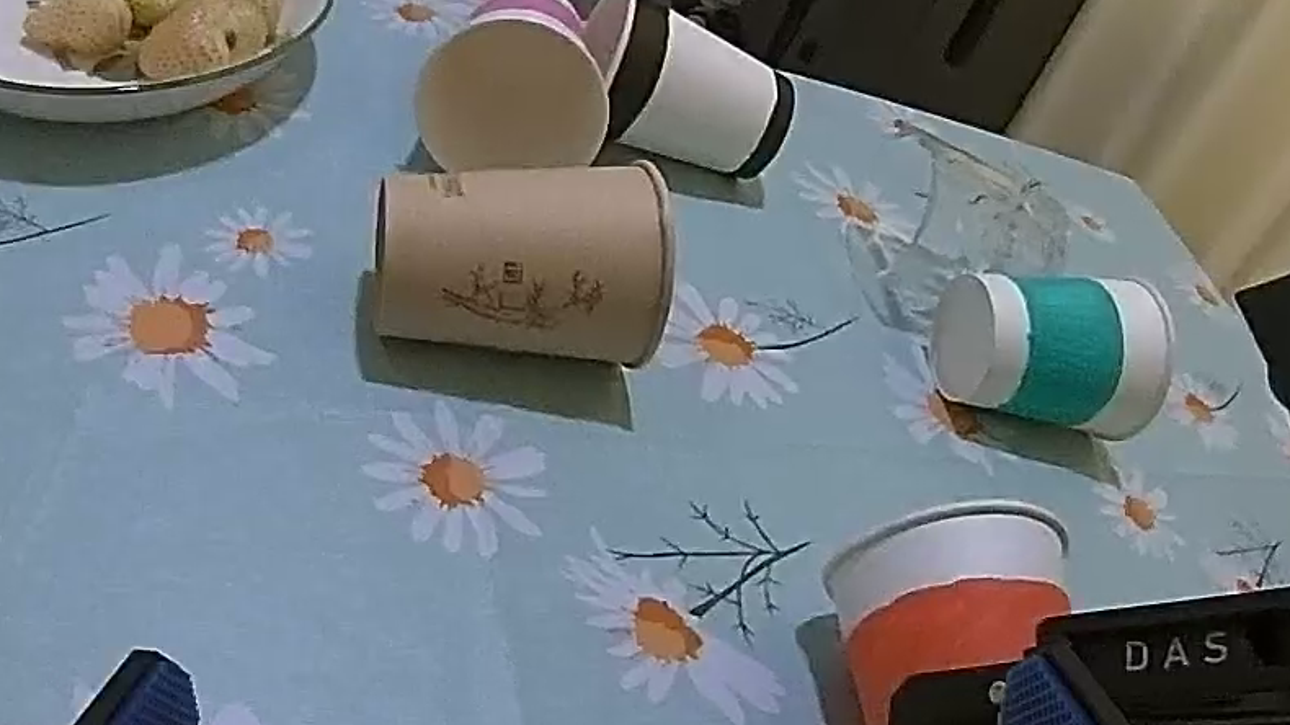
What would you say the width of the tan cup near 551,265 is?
56 millimeters.
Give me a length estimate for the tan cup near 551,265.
90 millimeters.
